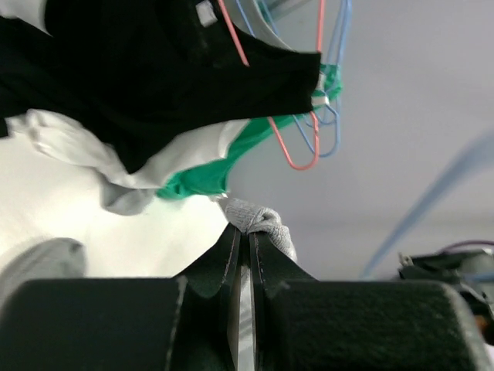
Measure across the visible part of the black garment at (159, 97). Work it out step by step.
Actual span ≈ 23.6 cm
Endpoints: (128, 171), (196, 14)
Span in the image = √((196 - 128)² + (171 - 14)²) = 171 px
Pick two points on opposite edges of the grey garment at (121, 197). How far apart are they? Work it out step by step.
Actual span ≈ 7.5 cm
Endpoints: (101, 192), (147, 205)
Span in the image = √((147 - 101)² + (205 - 192)²) = 48 px
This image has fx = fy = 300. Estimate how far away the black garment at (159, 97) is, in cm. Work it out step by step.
Distance from the camera = focal length · actual span / span in the image = 300 · 23.6 / 171 = 41.4 cm
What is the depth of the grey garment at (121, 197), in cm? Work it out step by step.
Distance from the camera = focal length · actual span / span in the image = 300 · 7.5 / 48 = 46.9 cm
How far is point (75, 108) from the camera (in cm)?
43.1
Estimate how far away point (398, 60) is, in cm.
55.5
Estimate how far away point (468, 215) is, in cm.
66.8
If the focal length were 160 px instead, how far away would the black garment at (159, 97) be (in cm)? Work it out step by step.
Distance from the camera = focal length · actual span / span in the image = 160 · 23.6 / 171 = 22.1 cm
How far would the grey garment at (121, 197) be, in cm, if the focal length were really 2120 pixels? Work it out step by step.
Distance from the camera = focal length · actual span / span in the image = 2120 · 7.5 / 48 = 331.2 cm
